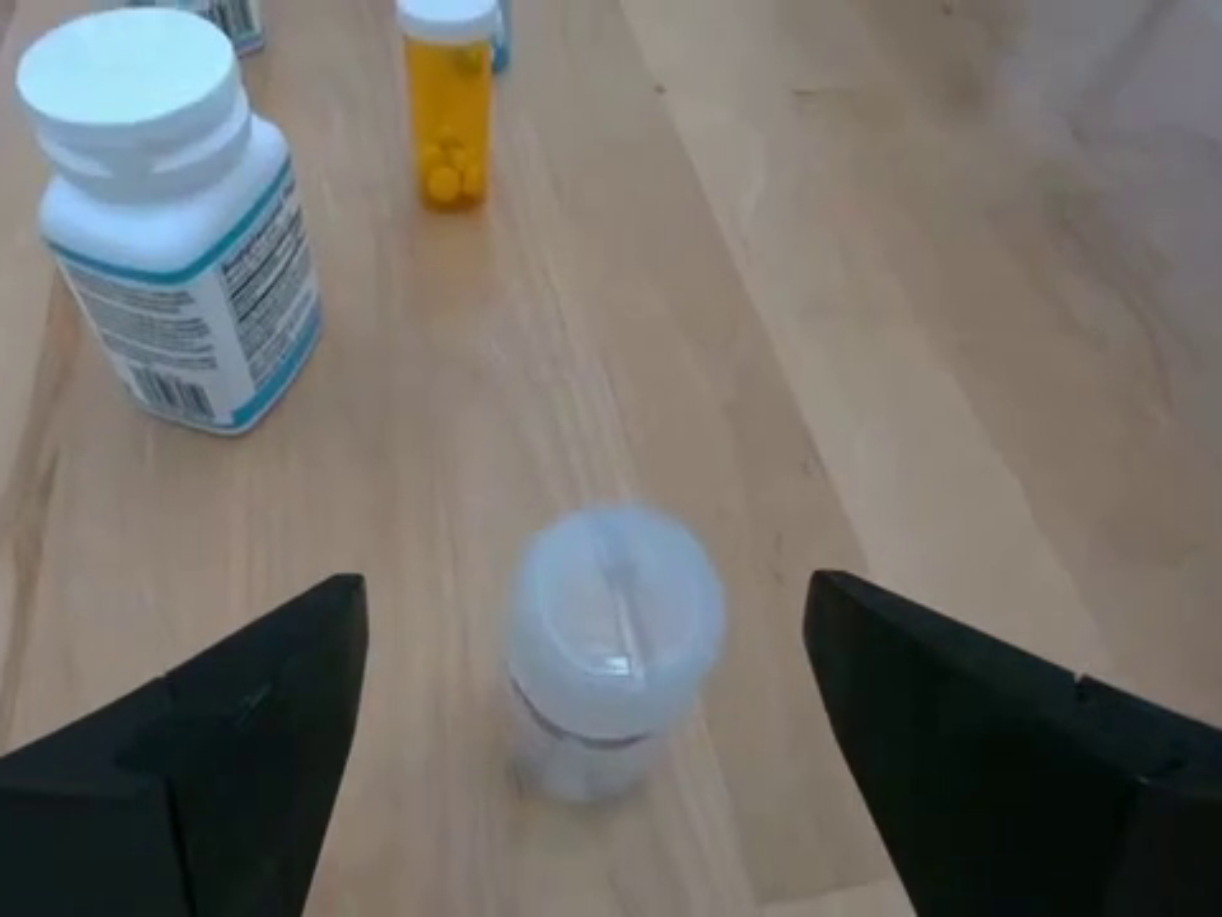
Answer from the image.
[request] Which has the larger distance to the camera, the translucent cap at pixel x=617, y=594 or the small orange bottle?
[reply] The small orange bottle is the more distant one.
[request] the translucent cap at pixel x=617, y=594 how wide
[reply] Looks like 3.1 centimetres.
[request] Next, the distance between the translucent cap at pixel x=617, y=594 and the small orange bottle at pixel x=454, y=103.
[reply] Estimated: 16.2 centimetres.
